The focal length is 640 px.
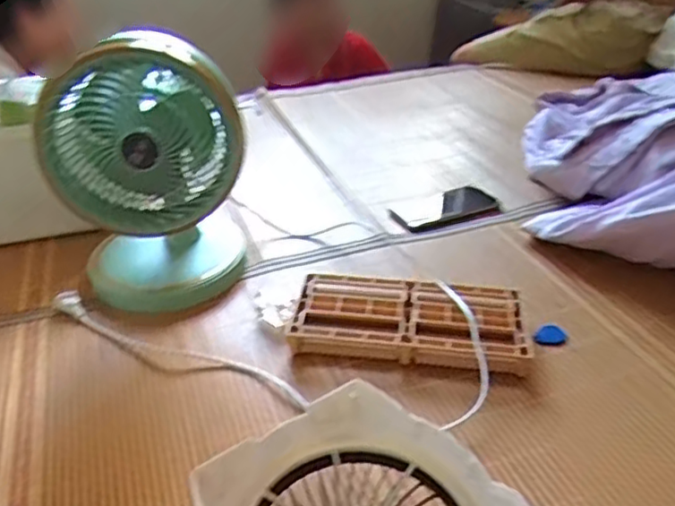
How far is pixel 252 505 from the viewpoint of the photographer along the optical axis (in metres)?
0.54

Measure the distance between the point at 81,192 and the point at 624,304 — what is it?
26.23 inches

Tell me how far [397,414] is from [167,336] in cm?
33.6

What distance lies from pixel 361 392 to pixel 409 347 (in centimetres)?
14.1

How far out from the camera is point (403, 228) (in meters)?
0.98

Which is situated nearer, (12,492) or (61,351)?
(12,492)

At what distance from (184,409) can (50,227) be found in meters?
0.47

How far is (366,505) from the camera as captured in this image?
0.58 meters

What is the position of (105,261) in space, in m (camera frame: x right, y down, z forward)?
(-0.313, 0.011, 0.859)

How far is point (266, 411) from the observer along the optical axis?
2.182 ft

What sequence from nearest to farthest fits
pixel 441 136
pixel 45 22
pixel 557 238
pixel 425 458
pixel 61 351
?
pixel 425 458 < pixel 61 351 < pixel 557 238 < pixel 441 136 < pixel 45 22

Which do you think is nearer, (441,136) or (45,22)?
(441,136)

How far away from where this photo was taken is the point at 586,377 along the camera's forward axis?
2.310ft

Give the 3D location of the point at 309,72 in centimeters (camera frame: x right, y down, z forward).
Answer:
(-8.0, -50.7, 179.9)

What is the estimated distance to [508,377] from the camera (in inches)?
27.49

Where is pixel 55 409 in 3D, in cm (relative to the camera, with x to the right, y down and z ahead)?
(-29.8, 16.6, 67.5)

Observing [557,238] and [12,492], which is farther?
[557,238]

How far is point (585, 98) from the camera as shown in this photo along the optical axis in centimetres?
127.1

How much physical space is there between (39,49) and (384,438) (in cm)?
158.4

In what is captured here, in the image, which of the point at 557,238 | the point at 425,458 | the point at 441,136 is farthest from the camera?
the point at 441,136

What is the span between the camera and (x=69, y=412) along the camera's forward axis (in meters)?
0.67

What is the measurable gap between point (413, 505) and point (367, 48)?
4.720 ft

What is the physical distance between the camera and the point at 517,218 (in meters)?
0.96
